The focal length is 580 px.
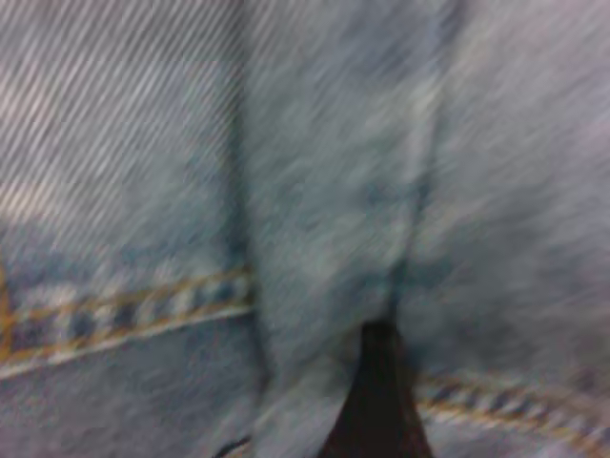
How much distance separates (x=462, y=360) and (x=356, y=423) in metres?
0.040

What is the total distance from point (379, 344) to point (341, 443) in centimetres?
3.2

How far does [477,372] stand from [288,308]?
42 mm

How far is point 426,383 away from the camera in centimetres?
12.1

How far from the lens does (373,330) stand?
116 mm

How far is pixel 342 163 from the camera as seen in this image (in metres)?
0.098

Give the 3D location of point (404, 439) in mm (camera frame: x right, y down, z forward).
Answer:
(13, 29, 83)

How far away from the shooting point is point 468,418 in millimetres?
124

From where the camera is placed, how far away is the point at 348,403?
0.307 ft

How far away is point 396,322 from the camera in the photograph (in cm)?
11.6

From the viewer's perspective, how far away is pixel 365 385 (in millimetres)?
98

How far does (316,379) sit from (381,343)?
0.017 m

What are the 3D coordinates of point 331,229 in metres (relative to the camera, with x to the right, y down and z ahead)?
(0.004, -0.001, 0.104)

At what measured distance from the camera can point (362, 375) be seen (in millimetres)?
102

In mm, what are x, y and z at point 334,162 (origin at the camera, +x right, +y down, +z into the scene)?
(4, -12, 98)

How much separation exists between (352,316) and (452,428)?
0.035 metres

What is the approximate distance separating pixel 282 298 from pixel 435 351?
34 millimetres

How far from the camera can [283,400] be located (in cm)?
12.0
